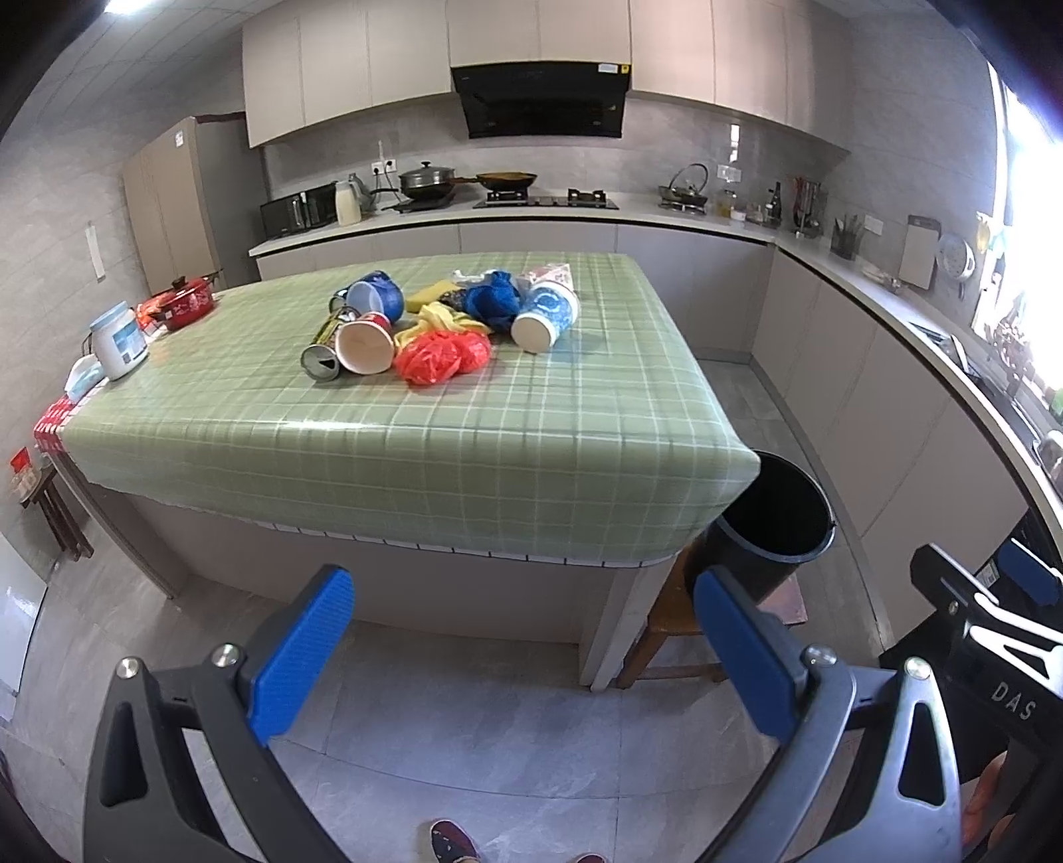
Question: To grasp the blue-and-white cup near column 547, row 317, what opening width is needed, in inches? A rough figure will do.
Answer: Around 2 in across.

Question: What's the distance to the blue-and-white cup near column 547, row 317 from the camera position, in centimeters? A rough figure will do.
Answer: 39 cm, roughly.

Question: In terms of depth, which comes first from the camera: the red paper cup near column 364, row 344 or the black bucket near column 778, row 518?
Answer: The red paper cup is in front.

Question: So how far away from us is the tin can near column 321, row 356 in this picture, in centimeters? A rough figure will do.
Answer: Estimated at 39 cm.

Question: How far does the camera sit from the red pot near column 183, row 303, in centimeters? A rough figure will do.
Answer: Depth: 76 cm.

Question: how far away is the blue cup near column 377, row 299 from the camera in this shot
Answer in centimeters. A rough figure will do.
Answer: 45 cm.

